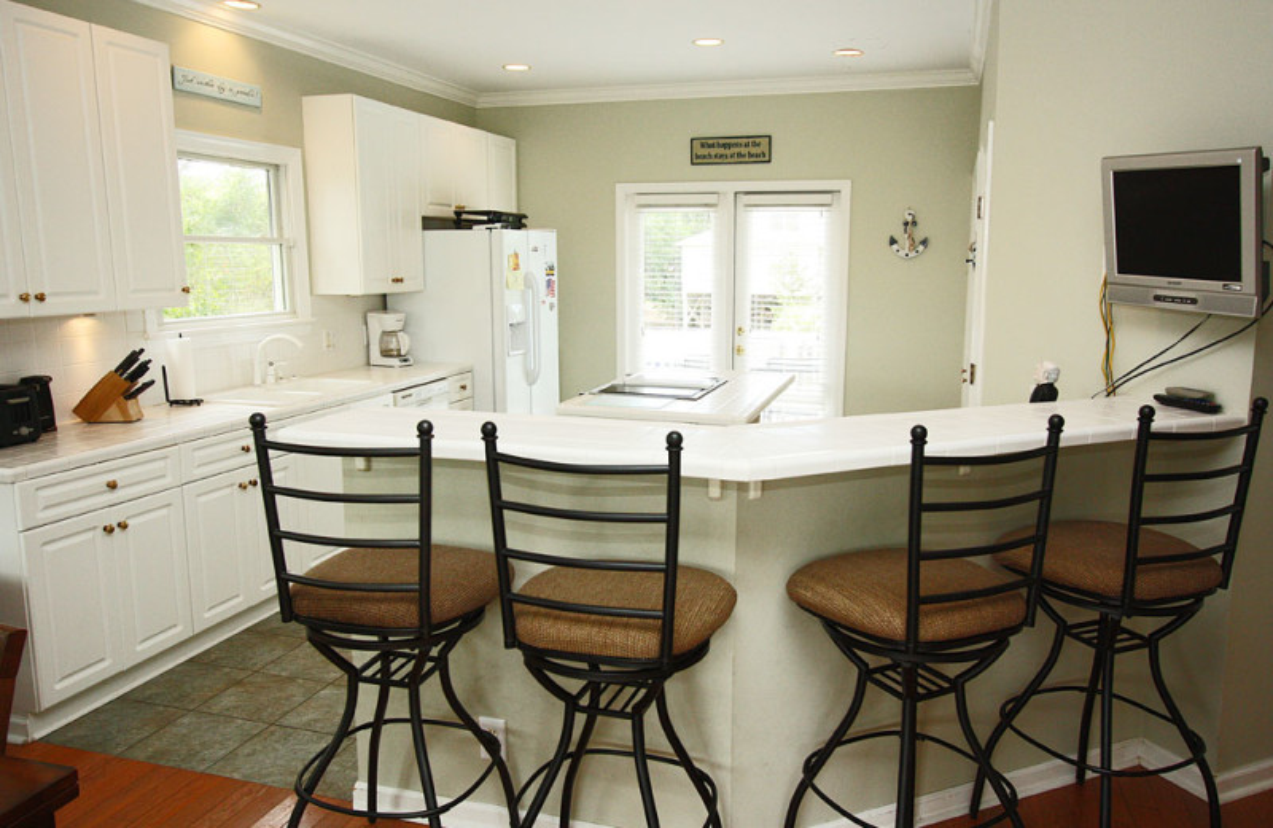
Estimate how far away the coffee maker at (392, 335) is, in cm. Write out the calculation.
Edge pixels: (389, 311), (389, 367)
Actual span across the view ≈ 33.0 cm
Apparent span = 367 - 311 = 56 px
Focal length ≈ 920 px
Distance from the camera = focal length · actual span / apparent span = 920 · 33.0 / 56 = 542.1 cm
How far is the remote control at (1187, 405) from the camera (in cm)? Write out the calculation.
Edge pixels: (1154, 400), (1222, 408)
Actual span across the view ≈ 18.6 cm
Apparent span = √((1222 - 1154)² + (408 - 400)²) = 68 px
Distance from the camera = focal length · actual span / apparent span = 920 · 18.6 / 68 = 251.6 cm
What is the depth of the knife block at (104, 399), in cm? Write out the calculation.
Edge pixels: (82, 422), (125, 378)
Actual span across the view ≈ 23.5 cm
Apparent span = √((125 - 82)² + (422 - 378)²) = 62 px
Distance from the camera = focal length · actual span / apparent span = 920 · 23.5 / 62 = 348.7 cm
